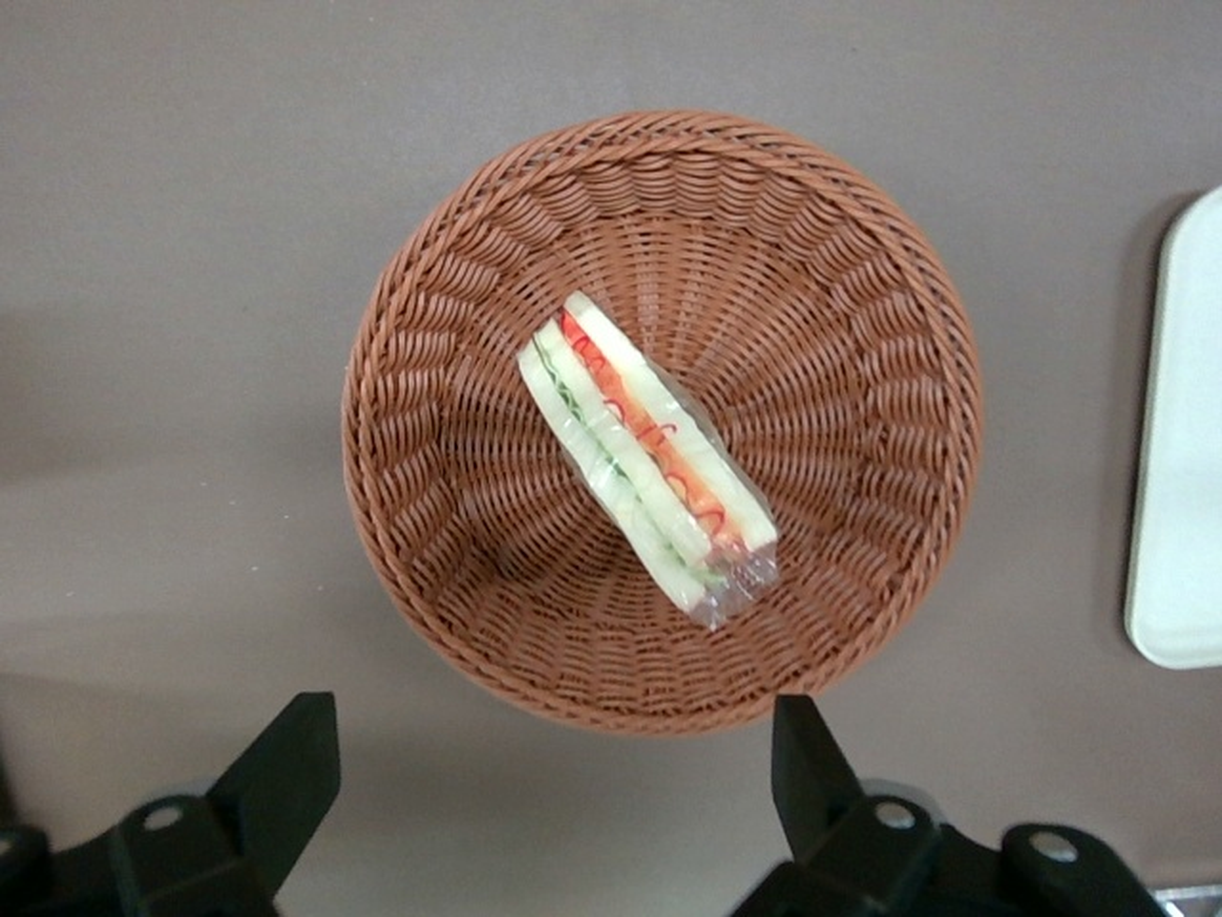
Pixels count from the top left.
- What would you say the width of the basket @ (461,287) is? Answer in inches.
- around 11 inches
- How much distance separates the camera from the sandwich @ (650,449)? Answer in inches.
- around 12 inches
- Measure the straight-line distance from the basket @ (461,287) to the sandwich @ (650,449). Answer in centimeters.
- around 12 centimeters
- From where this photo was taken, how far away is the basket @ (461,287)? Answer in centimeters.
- around 34 centimeters
